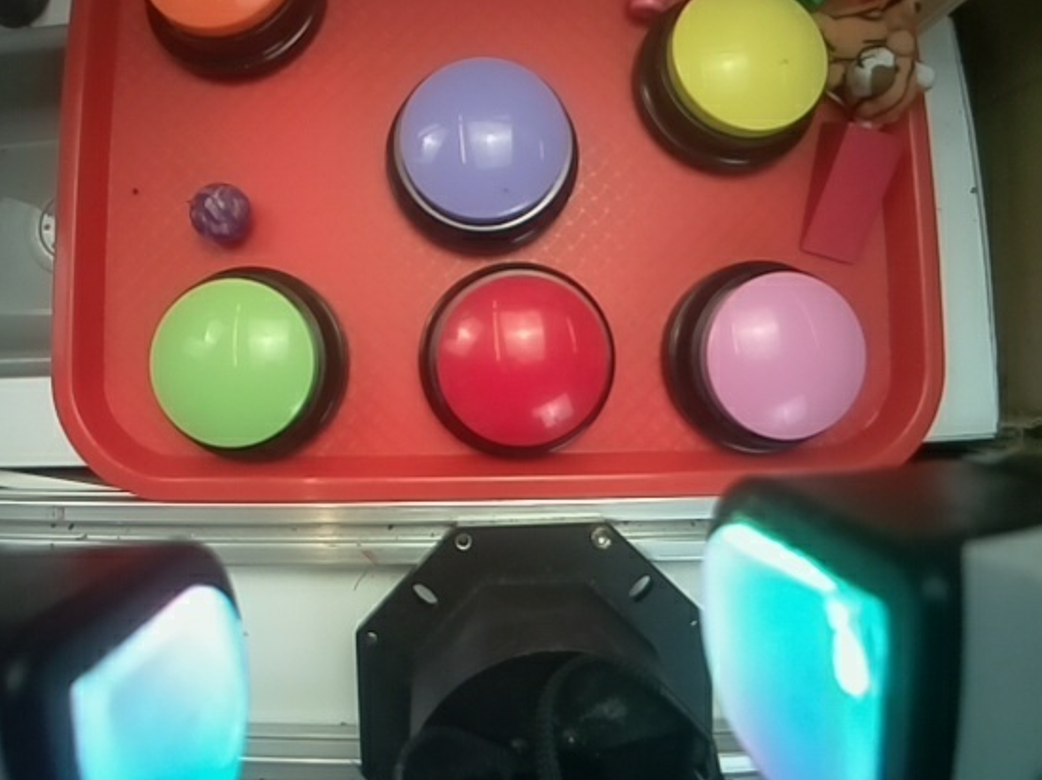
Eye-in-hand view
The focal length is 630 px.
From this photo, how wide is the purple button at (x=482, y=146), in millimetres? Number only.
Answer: 75
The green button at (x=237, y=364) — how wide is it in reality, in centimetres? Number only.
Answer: 7.1
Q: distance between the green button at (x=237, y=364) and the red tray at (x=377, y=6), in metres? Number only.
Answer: 0.184
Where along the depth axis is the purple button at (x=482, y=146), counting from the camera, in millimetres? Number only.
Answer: 257
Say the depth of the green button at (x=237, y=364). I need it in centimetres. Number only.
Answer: 25.1
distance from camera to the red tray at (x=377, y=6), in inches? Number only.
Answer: 11.6
